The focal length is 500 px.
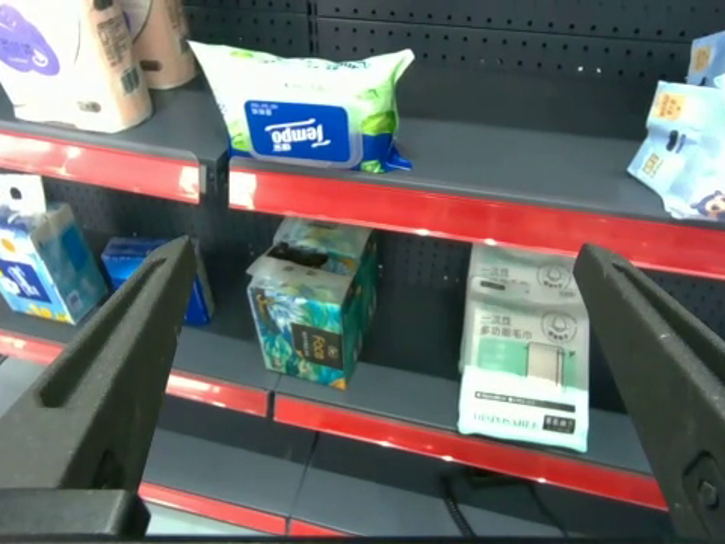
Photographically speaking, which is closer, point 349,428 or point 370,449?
point 349,428

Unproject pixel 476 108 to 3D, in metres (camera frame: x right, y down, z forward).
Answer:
(0.131, -0.188, 0.570)

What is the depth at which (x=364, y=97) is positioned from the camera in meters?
0.412

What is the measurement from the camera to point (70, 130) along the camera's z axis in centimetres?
51.4

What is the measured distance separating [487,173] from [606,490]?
0.485m

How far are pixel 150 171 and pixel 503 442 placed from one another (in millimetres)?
554

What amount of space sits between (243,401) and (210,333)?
146 mm

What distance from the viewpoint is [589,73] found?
0.614 m

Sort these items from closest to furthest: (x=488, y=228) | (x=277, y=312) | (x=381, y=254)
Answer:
(x=488, y=228) < (x=277, y=312) < (x=381, y=254)

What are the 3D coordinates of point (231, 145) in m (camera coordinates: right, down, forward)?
(-0.125, -0.121, 0.473)

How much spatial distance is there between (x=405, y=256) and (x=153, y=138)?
1.545 feet

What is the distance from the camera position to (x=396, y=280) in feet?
2.927

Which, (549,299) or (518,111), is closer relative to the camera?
(518,111)

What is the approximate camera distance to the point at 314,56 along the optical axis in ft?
2.240

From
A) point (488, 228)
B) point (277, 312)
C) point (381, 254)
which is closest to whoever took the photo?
point (488, 228)

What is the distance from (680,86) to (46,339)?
93.1 cm

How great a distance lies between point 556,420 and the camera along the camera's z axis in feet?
2.178

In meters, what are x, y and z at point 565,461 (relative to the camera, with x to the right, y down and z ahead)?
(0.272, 0.253, 0.658)

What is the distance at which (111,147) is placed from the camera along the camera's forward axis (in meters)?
0.502

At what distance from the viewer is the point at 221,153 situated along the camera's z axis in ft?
1.589

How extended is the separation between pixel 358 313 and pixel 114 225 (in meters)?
0.560

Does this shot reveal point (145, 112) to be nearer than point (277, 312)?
Yes

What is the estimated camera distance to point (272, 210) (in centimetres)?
47.9
